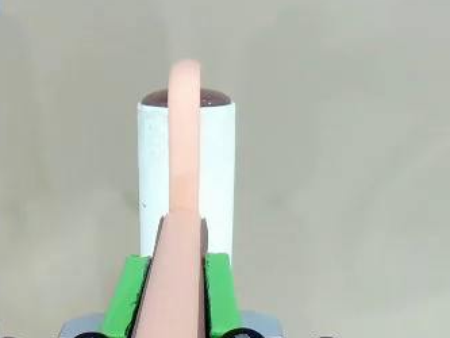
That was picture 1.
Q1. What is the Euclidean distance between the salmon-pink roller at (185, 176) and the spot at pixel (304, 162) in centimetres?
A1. 21.7

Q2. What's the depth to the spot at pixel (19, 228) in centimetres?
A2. 30.4

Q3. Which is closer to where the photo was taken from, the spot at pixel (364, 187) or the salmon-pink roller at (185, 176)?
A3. salmon-pink roller at (185, 176)

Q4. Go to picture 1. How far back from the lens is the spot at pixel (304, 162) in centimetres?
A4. 37.5

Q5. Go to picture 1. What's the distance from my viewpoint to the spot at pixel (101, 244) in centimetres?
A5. 32.5

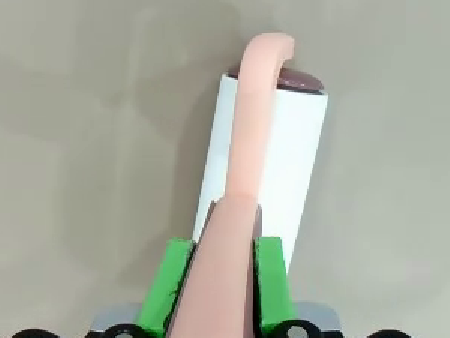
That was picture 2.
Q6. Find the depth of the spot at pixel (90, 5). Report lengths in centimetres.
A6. 20.2

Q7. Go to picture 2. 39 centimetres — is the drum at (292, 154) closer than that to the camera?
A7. yes

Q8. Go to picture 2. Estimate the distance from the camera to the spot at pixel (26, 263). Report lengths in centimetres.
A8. 22.8

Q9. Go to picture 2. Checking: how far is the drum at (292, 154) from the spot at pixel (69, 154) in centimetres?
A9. 9.1

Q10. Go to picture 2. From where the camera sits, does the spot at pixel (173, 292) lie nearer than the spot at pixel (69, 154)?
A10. yes

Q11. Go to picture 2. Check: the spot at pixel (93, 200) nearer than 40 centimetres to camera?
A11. yes

